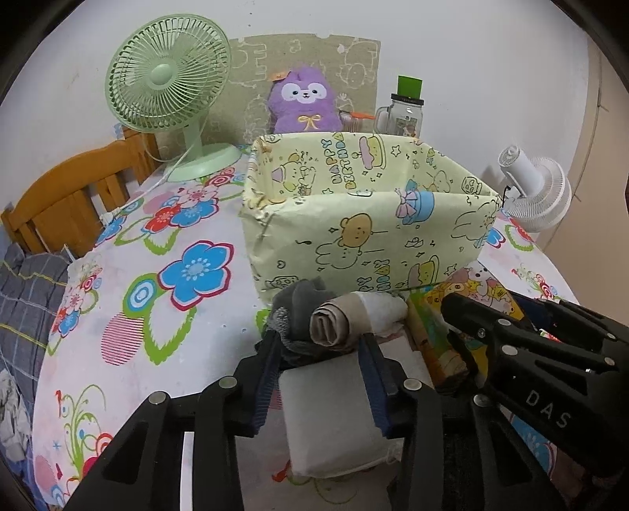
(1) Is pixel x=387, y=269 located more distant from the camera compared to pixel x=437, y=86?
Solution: no
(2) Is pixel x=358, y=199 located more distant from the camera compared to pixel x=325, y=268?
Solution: no
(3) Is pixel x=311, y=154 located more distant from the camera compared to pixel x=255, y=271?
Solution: yes
